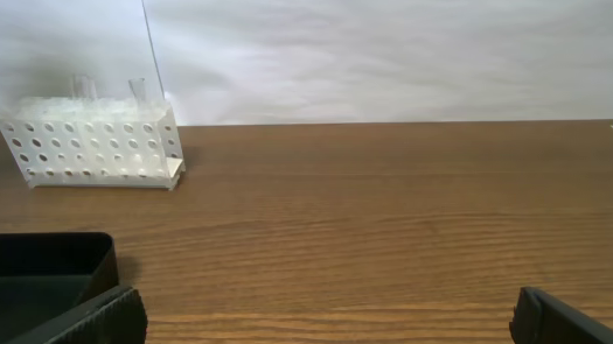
A person stands in front of the camera, facing it. Which of their hands, right or left, is nearer to the rack at <97, 144>?
right
To slide the tray at <37, 253> to the nearest side edge of the photo, which way should it move, right or left?
left
Ignoring the half of the frame that the part of the rack at <97, 144> is in, which half remains to look at, right or left?
right
